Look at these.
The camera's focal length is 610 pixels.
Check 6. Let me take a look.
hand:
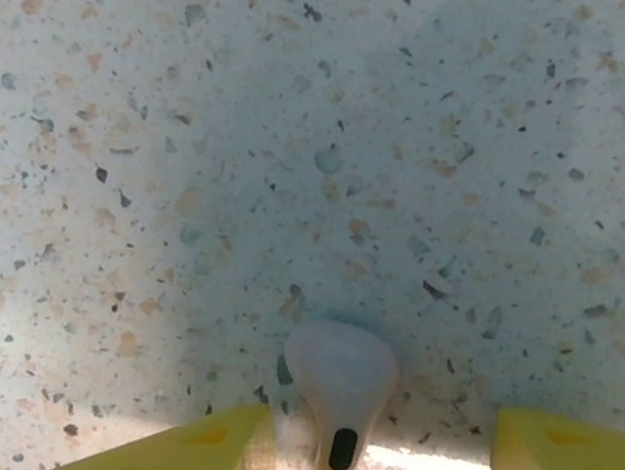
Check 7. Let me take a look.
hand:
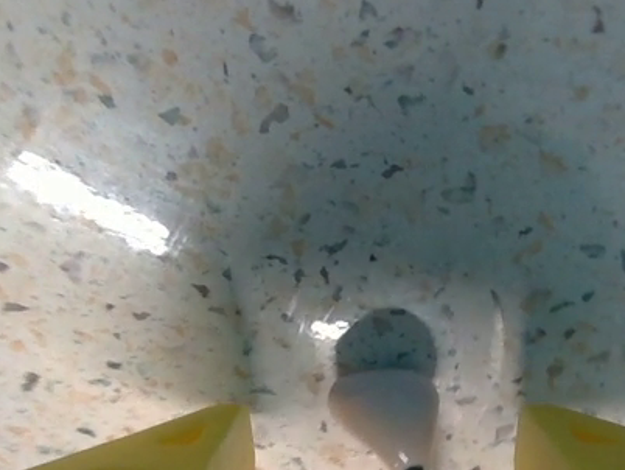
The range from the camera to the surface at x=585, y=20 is 7.1 cm.
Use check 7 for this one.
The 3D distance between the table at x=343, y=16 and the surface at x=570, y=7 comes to 2.8 cm.
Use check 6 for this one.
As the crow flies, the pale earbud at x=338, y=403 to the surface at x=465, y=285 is 2.5 cm.
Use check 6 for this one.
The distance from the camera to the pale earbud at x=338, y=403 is 8.6 cm.
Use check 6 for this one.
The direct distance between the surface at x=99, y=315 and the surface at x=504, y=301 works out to 6.5 cm.
